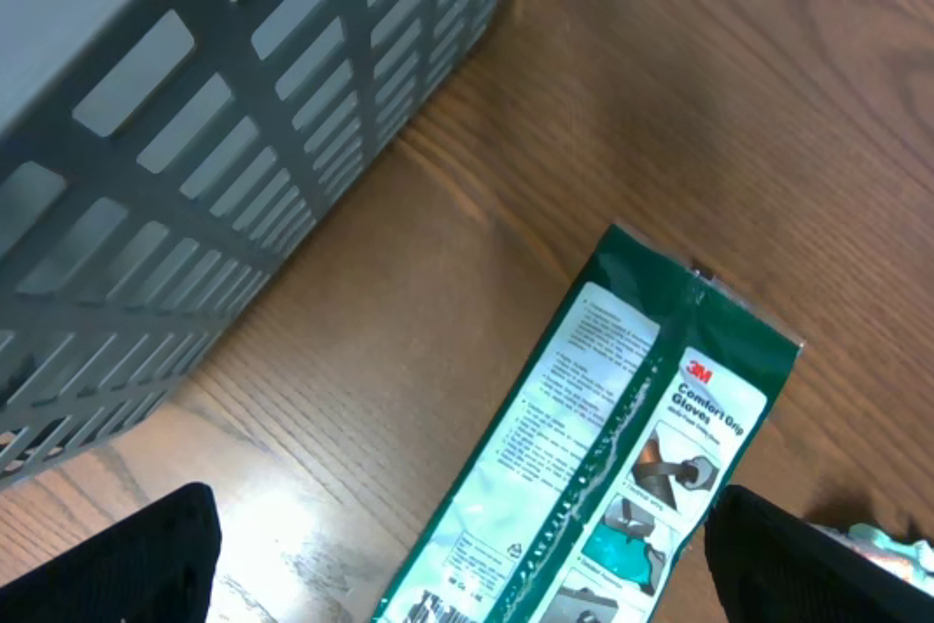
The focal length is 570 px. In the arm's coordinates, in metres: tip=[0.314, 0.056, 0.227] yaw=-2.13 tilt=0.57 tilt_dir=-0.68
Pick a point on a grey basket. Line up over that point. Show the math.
Grey basket: pixel (98, 230)
Where the gripper would land: (424, 419)
Error right in the picture ≈ -0.078 m
Error up in the picture ≈ 0.054 m
Picture right, in the arm's axes = (cos(yaw), sin(yaw)) = (cos(-2.13), sin(-2.13)) = (-0.531, -0.848)
Picture up, in the arm's axes = (-sin(yaw), cos(yaw)) = (0.848, -0.531)
Move = error right * picture right + error up * picture up = -0.078 * (-0.531, -0.848) + 0.054 * (0.848, -0.531) = (0.087, 0.037) m
Goal = tip + move = (0.314, 0.056) + (0.087, 0.037) = (0.401, 0.093) m
Distance to move = sqrt(0.087^2 + 0.037^2) = 0.095 m
Lined up before the move (within 0.02 m)? 0.095 >= 0.02, so no
